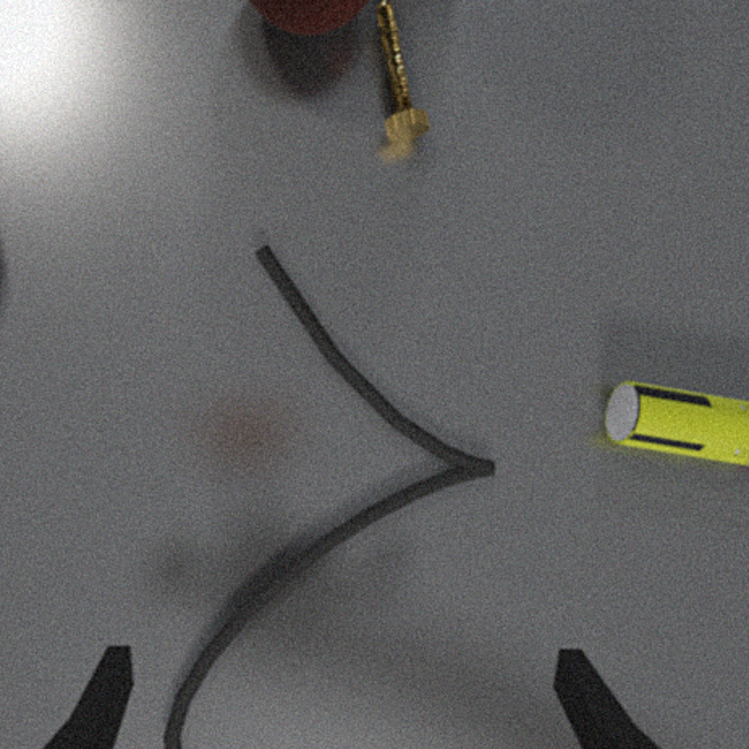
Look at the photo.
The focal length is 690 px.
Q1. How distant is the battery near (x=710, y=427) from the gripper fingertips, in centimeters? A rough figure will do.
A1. about 15 centimeters

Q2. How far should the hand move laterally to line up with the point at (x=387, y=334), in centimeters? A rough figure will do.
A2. 2 centimeters to the right

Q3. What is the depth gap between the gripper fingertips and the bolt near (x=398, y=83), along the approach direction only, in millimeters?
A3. about 131 millimeters

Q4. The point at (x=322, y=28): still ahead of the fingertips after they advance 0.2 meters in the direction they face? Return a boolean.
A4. false

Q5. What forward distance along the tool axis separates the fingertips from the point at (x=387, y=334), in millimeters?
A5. about 108 millimeters

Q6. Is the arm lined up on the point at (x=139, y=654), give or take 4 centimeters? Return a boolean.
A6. false

